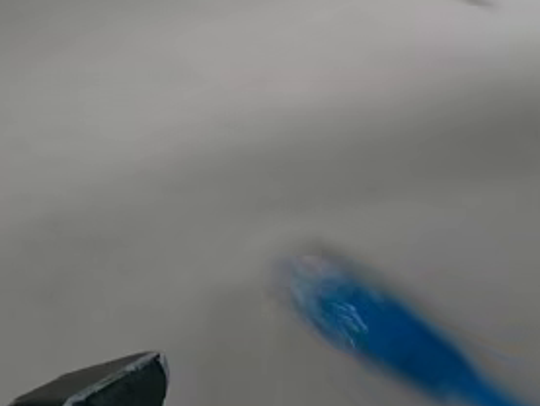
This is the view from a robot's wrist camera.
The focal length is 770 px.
How far does the camera sit from the spot at pixel (112, 405)? Roughly is fine. Answer in a sentence. Answer: The range from the camera to the spot at pixel (112, 405) is 3 inches.
Depth to the spot at pixel (256, 324), please. Roughly is fine. Answer in a sentence. Answer: From the viewpoint of this photo, the spot at pixel (256, 324) is 5 inches away.
Checking: how far is the spot at pixel (104, 397) from my camera right now? Roughly is fine. Answer in a sentence. Answer: The range from the camera to the spot at pixel (104, 397) is 3 inches.
Pick the farther one: the spot at pixel (324, 243) or the spot at pixel (422, 385). Answer in a sentence. Answer: Between the spot at pixel (324, 243) and the spot at pixel (422, 385), the greater distance from the camera belongs to the spot at pixel (324, 243).
Checking: how far is the spot at pixel (279, 282) from my camera right now? Roughly is fine. Answer in a sentence. Answer: The depth of the spot at pixel (279, 282) is 6 inches.
